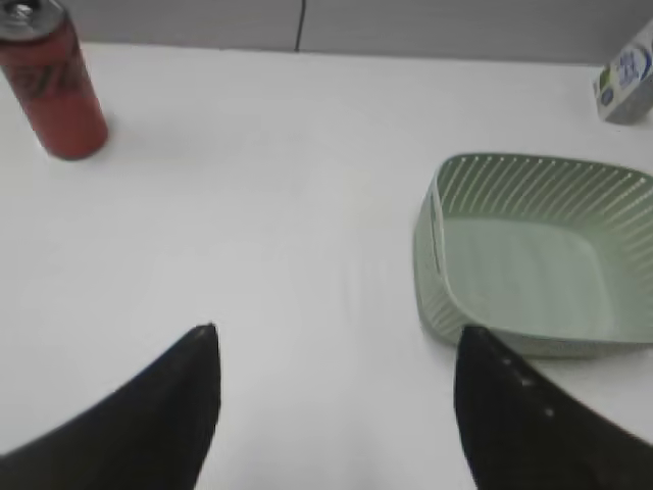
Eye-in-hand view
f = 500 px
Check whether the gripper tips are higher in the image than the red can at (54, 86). no
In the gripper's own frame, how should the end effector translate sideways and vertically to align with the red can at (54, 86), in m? 0.226 m left, 0.033 m up
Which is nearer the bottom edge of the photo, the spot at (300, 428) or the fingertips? the spot at (300, 428)
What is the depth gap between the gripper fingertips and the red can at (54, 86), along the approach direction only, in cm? about 32.5 cm
